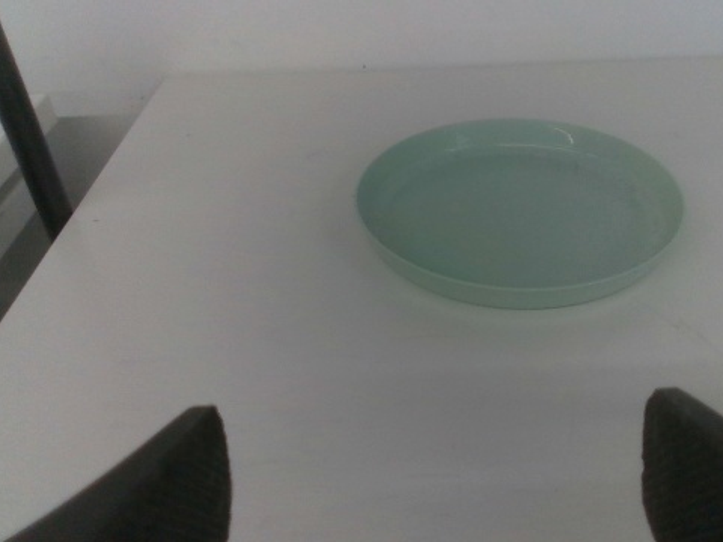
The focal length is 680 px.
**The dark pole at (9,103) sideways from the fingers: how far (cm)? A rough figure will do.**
Left: 23 centimeters

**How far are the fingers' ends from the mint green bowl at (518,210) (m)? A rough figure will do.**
0.31 meters

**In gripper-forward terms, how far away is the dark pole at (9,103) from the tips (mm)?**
283 millimeters

